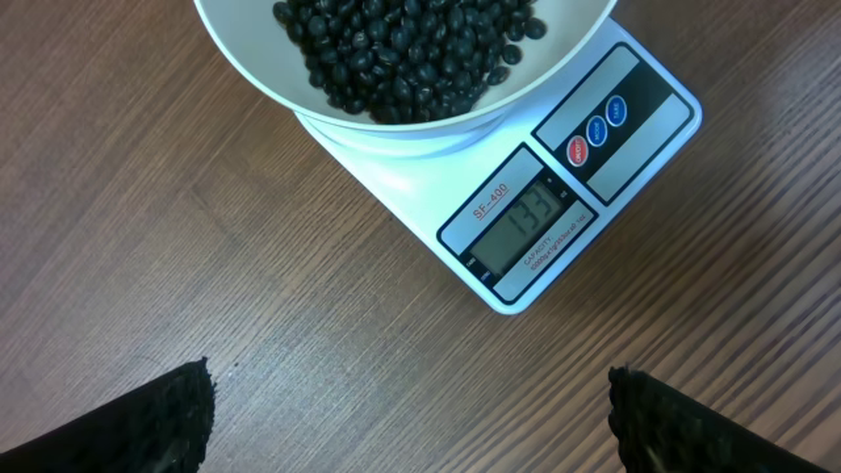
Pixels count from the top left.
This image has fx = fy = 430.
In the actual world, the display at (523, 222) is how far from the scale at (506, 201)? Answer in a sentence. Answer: They're about 1.4cm apart.
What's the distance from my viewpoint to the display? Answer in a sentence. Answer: That's 22.3cm.
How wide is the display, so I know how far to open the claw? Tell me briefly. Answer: 2.2cm
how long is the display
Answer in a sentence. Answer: It's about 5.1cm long.
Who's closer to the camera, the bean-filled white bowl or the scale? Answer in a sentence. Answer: The bean-filled white bowl is closer to the camera.
